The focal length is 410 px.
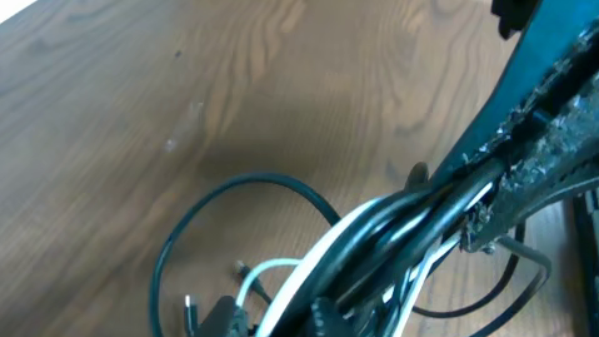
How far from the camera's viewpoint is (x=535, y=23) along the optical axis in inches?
4.38

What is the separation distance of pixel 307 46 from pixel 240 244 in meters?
0.329

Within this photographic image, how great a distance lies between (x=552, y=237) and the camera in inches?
16.91

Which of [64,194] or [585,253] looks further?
[585,253]

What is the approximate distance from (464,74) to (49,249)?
559mm

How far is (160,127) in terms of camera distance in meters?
0.440

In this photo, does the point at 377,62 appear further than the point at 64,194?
Yes

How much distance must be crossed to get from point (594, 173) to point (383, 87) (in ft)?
1.422

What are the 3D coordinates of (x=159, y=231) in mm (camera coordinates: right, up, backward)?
(-127, -57, -359)

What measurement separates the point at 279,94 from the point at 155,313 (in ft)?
0.969

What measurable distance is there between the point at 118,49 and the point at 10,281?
1.048 feet

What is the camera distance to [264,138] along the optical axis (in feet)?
1.487

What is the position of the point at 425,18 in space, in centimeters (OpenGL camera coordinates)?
(20.6, 24.7, -68.5)

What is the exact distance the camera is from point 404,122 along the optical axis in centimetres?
50.9

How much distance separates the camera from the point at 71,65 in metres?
0.480

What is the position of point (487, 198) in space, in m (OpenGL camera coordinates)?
(0.050, -0.008, -0.112)

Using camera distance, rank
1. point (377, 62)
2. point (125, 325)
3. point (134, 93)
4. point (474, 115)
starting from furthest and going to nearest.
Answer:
1. point (377, 62)
2. point (474, 115)
3. point (134, 93)
4. point (125, 325)

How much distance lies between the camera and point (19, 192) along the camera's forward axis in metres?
0.360

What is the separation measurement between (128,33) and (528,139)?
547 mm

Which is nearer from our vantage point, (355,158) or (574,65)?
(574,65)

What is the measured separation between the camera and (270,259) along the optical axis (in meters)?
0.358

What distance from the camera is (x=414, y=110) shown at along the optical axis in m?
0.526

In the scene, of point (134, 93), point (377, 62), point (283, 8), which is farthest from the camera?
point (283, 8)
